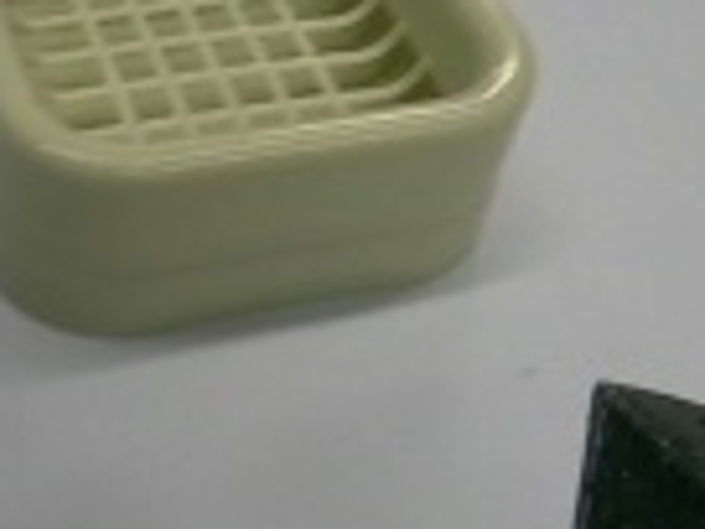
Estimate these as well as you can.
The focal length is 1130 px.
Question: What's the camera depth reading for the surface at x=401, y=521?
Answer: 6.3 inches

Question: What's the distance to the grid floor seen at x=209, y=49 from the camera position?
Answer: 7.7 inches

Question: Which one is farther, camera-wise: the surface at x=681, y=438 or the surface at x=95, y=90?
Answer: the surface at x=95, y=90

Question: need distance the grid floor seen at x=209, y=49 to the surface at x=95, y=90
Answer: 0.9 inches

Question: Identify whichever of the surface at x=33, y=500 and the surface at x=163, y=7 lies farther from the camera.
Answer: the surface at x=163, y=7

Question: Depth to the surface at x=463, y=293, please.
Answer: 7.6 inches

